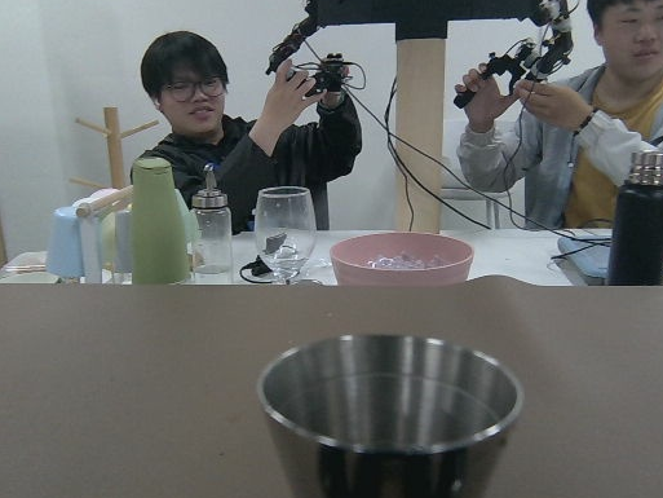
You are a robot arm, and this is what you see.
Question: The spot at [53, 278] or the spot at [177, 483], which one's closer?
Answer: spot at [177, 483]

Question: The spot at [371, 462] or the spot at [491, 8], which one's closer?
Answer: spot at [371, 462]

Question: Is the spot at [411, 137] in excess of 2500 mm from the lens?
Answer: nope

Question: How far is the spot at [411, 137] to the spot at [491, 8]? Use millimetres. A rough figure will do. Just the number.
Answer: 275

